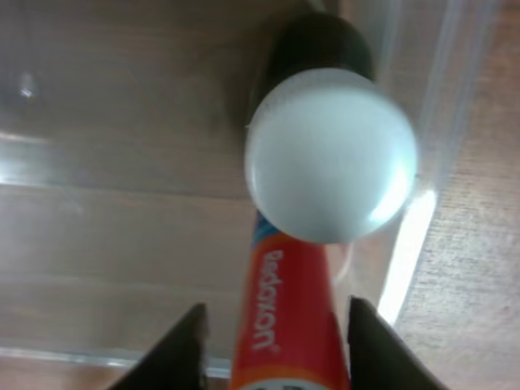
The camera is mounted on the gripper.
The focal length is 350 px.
Compute the lateral displacement of the orange Redoxon tube near column 287, row 353 from the center of the fingertips. [mm] right by 5
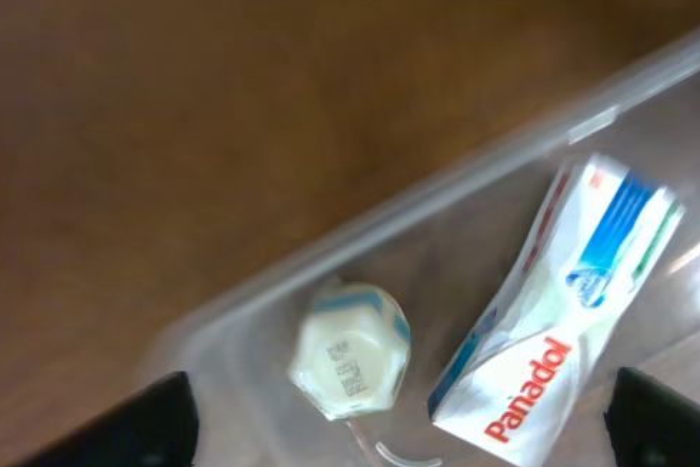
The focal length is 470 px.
Compute the lateral displacement of the container near column 432, row 246 from the center of the fingertips. [mm] right by 12
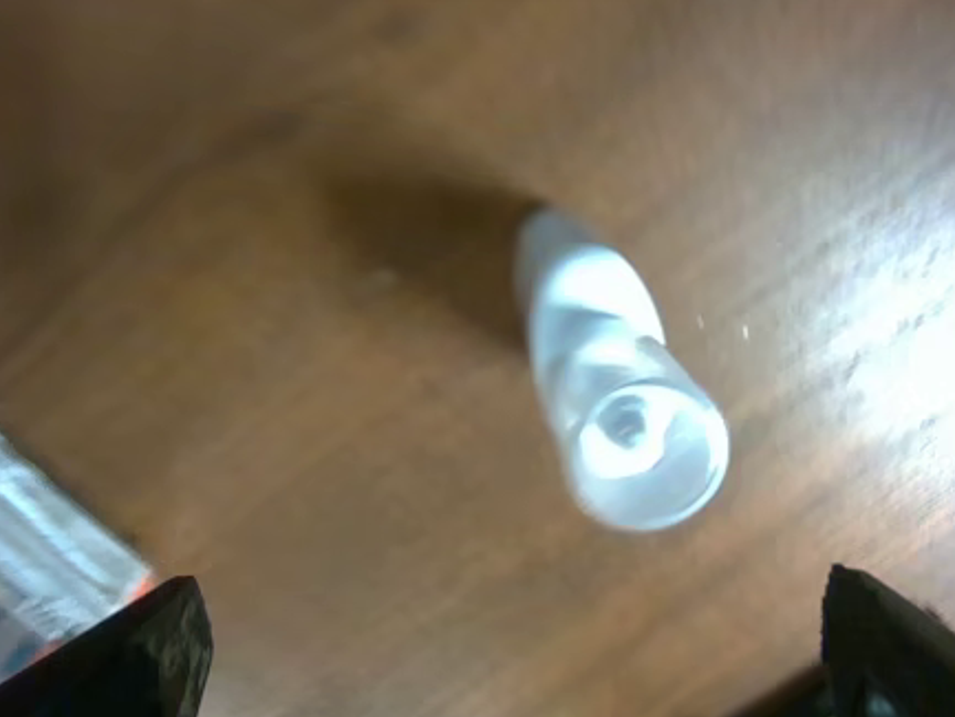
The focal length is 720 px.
Compute the lateral displacement of the translucent white bottle near column 634, row 415 from the center of the fingertips. [mm] right by 30
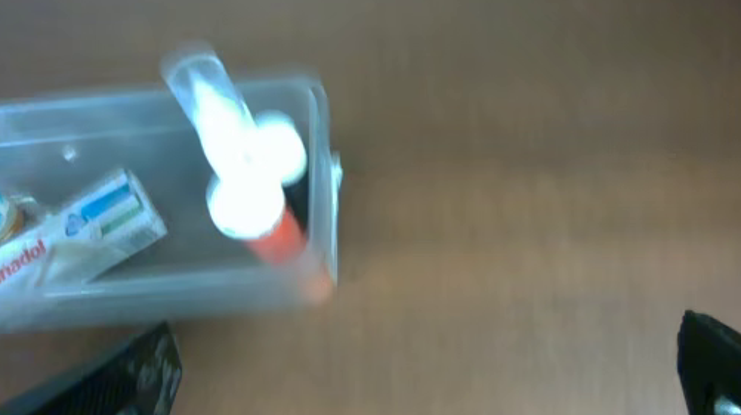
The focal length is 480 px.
Compute the lateral displacement of the container near column 39, row 145 from the center of the fingertips. [mm] left by 270
